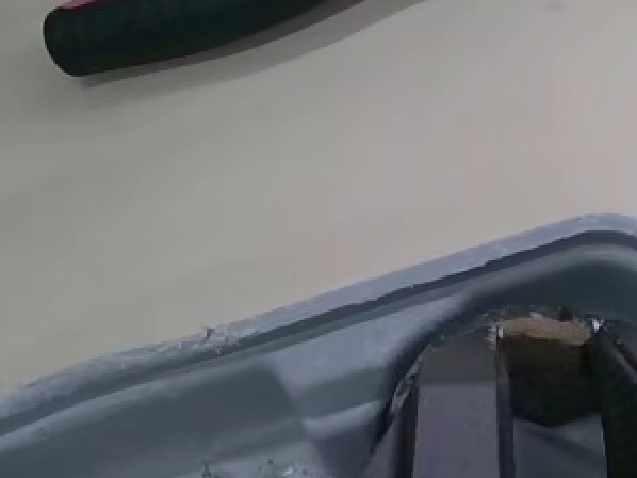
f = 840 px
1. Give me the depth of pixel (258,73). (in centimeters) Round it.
19cm
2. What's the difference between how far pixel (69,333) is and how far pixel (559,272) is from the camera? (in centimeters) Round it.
5cm
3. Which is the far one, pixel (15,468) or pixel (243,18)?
pixel (243,18)
